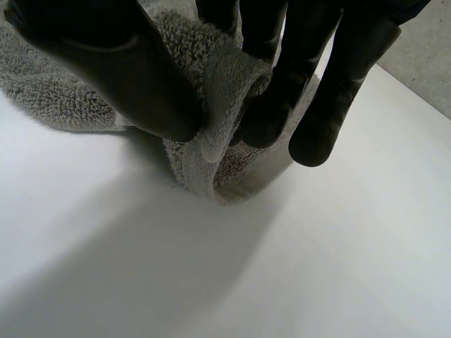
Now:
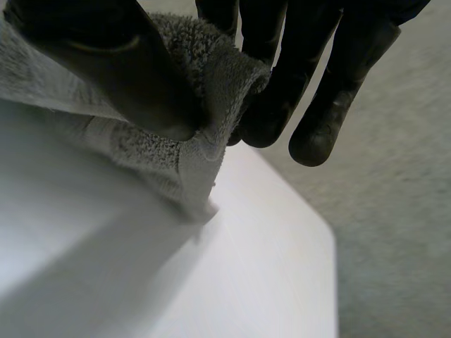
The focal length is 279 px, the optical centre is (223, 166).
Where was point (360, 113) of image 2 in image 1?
out of view
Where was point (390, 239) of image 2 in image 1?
out of view
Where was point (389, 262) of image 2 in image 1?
out of view
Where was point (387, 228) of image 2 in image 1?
out of view
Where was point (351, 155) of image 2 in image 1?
out of view
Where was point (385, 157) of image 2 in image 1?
out of view
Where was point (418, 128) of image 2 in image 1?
out of view
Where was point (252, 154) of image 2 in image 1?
[379, 81]
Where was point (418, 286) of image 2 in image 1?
out of view
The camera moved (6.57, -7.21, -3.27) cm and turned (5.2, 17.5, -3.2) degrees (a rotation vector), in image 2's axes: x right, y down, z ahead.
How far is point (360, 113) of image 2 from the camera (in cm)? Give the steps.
Same point in image 1: out of view, so can't triangulate
Estimated depth ≈ 61.0 cm
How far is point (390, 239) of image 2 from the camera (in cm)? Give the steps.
Same point in image 1: out of view, so can't triangulate
Estimated depth ≈ 67.9 cm
